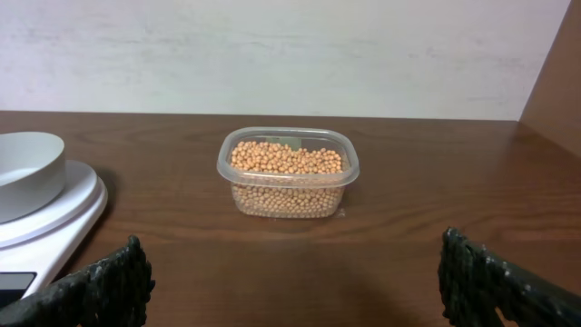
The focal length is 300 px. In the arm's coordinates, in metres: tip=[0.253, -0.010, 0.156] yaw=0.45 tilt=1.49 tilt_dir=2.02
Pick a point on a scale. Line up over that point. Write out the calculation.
Scale: pixel (41, 236)
Spot straight below the gripper: below the picture
Error right in the picture ~ -0.239 m
Error up in the picture ~ 0.147 m
Picture right, in the arm's axes = (cos(yaw), sin(yaw)) = (cos(0.45), sin(0.45)) = (0.900, 0.435)
Picture up, in the arm's axes = (-sin(yaw), cos(yaw)) = (-0.435, 0.900)
Move = error right * picture right + error up * picture up = -0.239 * (0.900, 0.435) + 0.147 * (-0.435, 0.900) = (-0.279, 0.028) m
Goal = tip + move = (0.253, -0.010) + (-0.279, 0.028) = (-0.026, 0.018) m
Length of the move = sqrt((-0.279)**2 + 0.028**2) = 0.280 m
Lined up to begin with (within 0.02 m)? 0.280 >= 0.02, so no
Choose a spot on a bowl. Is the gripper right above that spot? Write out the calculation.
Bowl: pixel (33, 178)
Spot straight below the gripper: below the picture
Error right in the picture ~ -0.237 m
Error up in the picture ~ 0.162 m
Picture right, in the arm's axes = (cos(yaw), sin(yaw)) = (cos(0.45), sin(0.45)) = (0.900, 0.435)
Picture up, in the arm's axes = (-sin(yaw), cos(yaw)) = (-0.435, 0.900)
Move = error right * picture right + error up * picture up = -0.237 * (0.900, 0.435) + 0.162 * (-0.435, 0.900) = (-0.284, 0.043) m
Goal = tip + move = (0.253, -0.010) + (-0.284, 0.043) = (-0.031, 0.033) m
Length of the move = sqrt((-0.284)**2 + 0.043**2) = 0.287 m
Lined up (within 0.02 m)? 0.287 >= 0.02, so no
